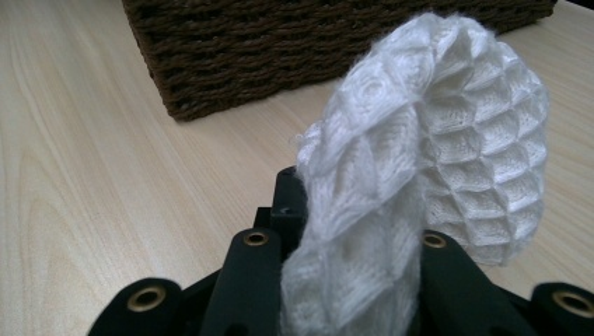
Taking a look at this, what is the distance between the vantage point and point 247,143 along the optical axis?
0.662 ft

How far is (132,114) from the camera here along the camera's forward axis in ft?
0.709

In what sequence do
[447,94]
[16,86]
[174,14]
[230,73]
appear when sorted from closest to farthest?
1. [447,94]
2. [174,14]
3. [230,73]
4. [16,86]

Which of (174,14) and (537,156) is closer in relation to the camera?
(537,156)

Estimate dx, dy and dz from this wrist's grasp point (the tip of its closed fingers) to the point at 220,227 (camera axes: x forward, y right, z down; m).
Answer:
(0.052, -0.050, 0.026)

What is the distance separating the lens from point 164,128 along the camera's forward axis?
20.9 cm

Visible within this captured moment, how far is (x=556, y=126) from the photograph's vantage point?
0.724ft

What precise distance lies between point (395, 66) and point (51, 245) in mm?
183

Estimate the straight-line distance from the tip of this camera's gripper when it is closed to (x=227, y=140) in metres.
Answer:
0.109

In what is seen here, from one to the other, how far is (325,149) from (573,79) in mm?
307

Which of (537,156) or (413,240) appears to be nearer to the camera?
(413,240)

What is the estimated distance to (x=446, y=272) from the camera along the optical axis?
65mm

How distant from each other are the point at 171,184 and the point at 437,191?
0.478ft

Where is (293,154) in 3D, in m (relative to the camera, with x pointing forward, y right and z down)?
(0.197, -0.002, -0.009)

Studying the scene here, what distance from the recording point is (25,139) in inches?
7.84

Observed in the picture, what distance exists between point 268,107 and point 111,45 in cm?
16.4

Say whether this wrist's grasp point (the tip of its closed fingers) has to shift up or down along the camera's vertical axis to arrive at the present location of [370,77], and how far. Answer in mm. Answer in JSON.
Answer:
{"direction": "up", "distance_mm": 27}

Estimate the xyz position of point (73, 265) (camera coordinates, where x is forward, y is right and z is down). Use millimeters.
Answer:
(149, -110, 48)

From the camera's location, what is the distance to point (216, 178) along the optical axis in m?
0.184

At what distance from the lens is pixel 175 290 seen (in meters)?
0.063

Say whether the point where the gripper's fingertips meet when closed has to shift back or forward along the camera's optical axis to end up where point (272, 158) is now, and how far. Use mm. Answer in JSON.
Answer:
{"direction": "forward", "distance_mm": 82}

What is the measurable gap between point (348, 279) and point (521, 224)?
68mm

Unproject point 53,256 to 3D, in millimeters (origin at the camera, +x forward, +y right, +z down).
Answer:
(152, -122, 45)

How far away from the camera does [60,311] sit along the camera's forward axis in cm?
13.7

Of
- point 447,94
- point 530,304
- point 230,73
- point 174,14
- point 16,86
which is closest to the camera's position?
point 530,304

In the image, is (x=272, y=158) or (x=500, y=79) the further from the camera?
(x=272, y=158)

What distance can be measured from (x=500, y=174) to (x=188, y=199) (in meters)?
0.150
